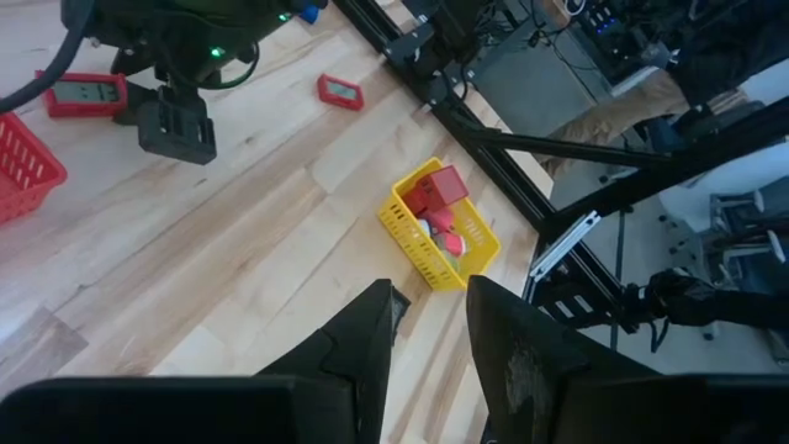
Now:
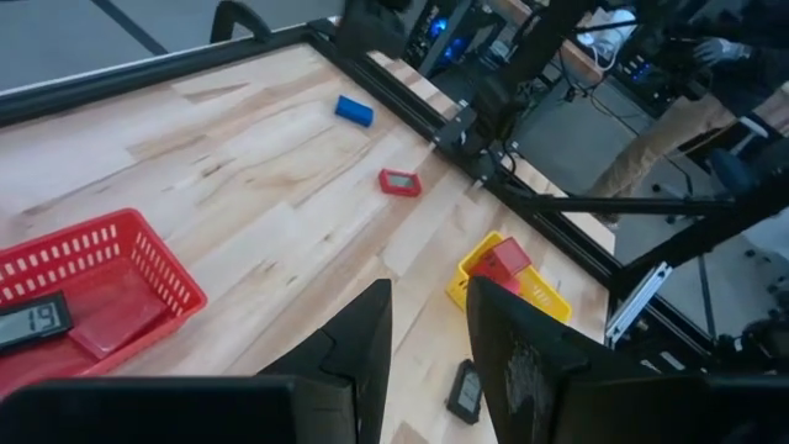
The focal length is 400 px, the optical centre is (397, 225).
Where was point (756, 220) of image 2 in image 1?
[684, 177]
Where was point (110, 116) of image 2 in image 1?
out of view
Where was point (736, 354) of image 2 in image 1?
[638, 302]
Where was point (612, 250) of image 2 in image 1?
[548, 195]
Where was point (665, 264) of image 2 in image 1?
[594, 213]
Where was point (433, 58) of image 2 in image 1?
out of view
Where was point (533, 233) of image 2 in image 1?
[475, 168]
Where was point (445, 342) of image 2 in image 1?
[369, 268]
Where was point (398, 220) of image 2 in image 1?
[334, 132]
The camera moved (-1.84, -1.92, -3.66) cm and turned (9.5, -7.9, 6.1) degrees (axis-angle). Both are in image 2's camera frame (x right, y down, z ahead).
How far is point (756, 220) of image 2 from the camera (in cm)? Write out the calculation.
In image 1: (684, 177)
Lens distortion: small
With the camera's turn undone = (684, 177) rotated by (-9.5, 7.9, -6.1) degrees = (768, 205)
Parallax in y = 205 - 220 = -15 px
Pixels from centre = 205 - 225 = -20 px
Depth = (focal length × move down - pixels from centre × move ahead) / parallax = (400 × (-1.92) - (-20) × (-3.66)) / (-15) = (-768 - 73.2) / (-15) = -841.2 / (-15) = 56.1 cm
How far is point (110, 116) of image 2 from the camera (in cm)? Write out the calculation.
In image 1: out of view, so can't triangulate
Depth ≈ 45.7 cm
